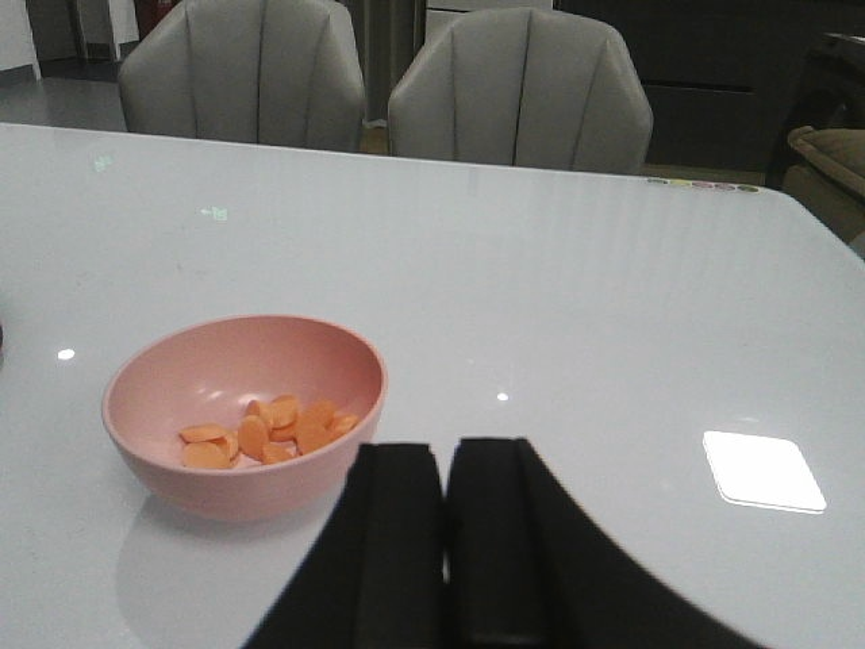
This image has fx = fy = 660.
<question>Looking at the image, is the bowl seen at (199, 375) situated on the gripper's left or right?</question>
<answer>left</answer>
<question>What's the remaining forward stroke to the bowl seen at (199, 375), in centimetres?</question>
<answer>approx. 23.9 centimetres</answer>
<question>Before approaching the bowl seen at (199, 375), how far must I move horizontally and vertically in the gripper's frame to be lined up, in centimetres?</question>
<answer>left by 13.4 centimetres, down by 9.5 centimetres</answer>
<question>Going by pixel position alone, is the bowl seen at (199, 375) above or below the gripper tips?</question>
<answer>above</answer>
